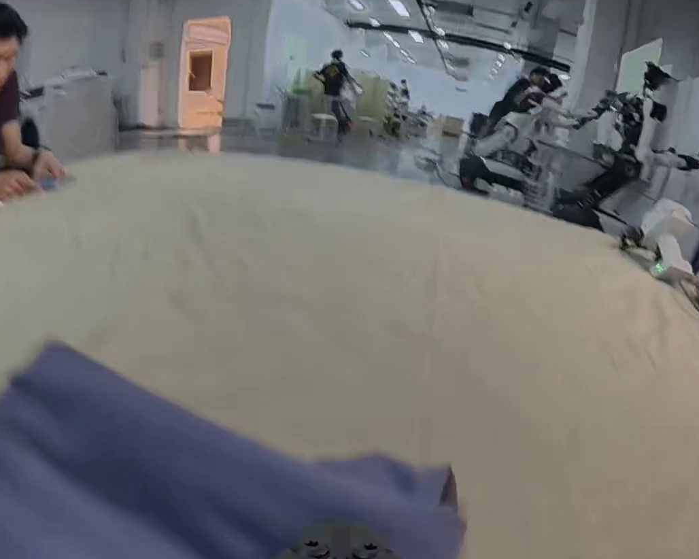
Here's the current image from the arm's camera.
Prompt: Given the spot at pixel (56, 339) and the spot at pixel (485, 64), return the one farther from the camera. Answer in a sentence.
Response: The spot at pixel (485, 64) lies farther out.

Prompt: What distance is the spot at pixel (426, 61) from the camera at? Tell me briefly.
Response: Roughly 6.10 m.

Prompt: what depth is the spot at pixel (20, 318) at
Tell me briefly.
Response: Roughly 0.26 m from the viewpoint.

